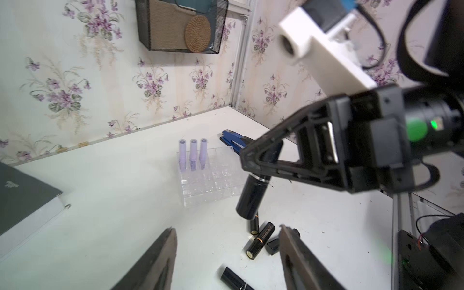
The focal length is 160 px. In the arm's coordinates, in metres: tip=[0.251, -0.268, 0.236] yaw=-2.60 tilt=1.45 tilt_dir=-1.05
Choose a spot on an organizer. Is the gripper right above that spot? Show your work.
Organizer: pixel (216, 182)
Going straight down, the gripper lands: below the picture
Offset right in the picture ≈ 0.011 m
Offset up in the picture ≈ 0.250 m
Picture right, in the arm's axes = (cos(yaw), sin(yaw)) = (cos(-2.60), sin(-2.60)) = (-0.857, -0.516)
Picture up, in the arm's axes = (-sin(yaw), cos(yaw)) = (0.516, -0.857)
Move = offset right × picture right + offset up × picture up = 0.011 × (-0.857, -0.516) + 0.250 × (0.516, -0.857) = (0.120, -0.220) m
Target = tip + move = (0.251, -0.268) + (0.120, -0.220) = (0.371, -0.488) m
Distance to move = √(0.120² + (-0.220)²) = 0.251 m
Lined up (within 0.02 m)? 0.251 ≥ 0.02, so no
